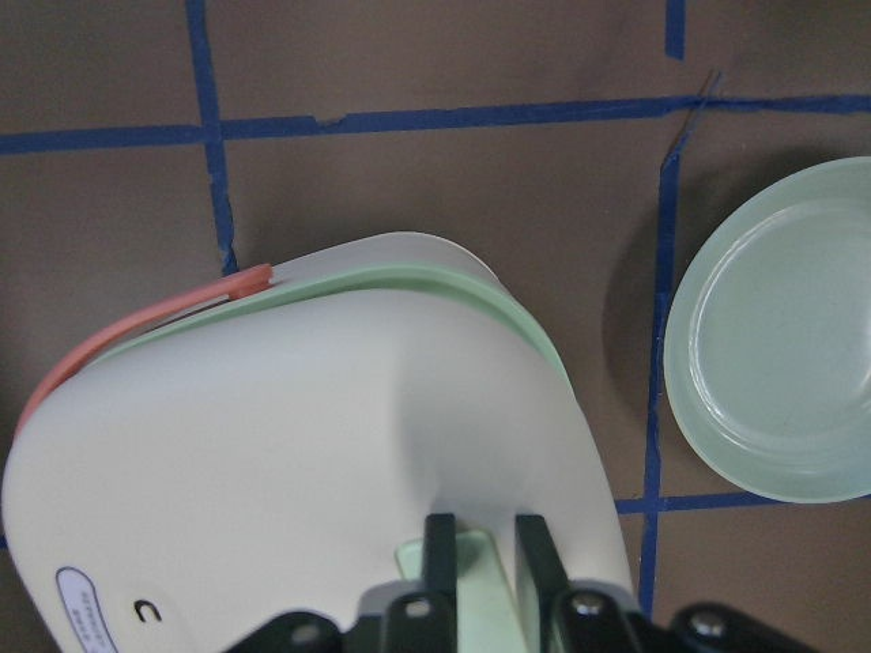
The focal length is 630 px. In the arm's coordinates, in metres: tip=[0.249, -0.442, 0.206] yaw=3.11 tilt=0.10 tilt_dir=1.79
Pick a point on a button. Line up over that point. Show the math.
Button: at (477, 584)
Going straight down, the gripper lands at: (478, 514)
Gap right in the image ~ -0.004 m
Gap up in the image ~ 0.014 m, after correcting for the viewing angle (in raw pixels, the point is below the landing spot)
Image right, in the arm's axes = (cos(yaw), sin(yaw)) = (cos(3.11), sin(3.11)) = (-1.000, 0.032)
Image up, in the arm's axes = (-sin(yaw), cos(yaw)) = (-0.032, -1.000)
Move = gap right * image right + gap up * image up = -0.004 * (-1.000, 0.032) + 0.014 * (-0.032, -1.000) = (0.004, -0.014) m
Target = tip + move = (0.249, -0.442) + (0.004, -0.014) = (0.253, -0.456) m
Length of the move = sqrt(0.004**2 + (-0.014)**2) = 0.015 m
Lined up already (within 0.02 m)? 0.015 < 0.02, so yes
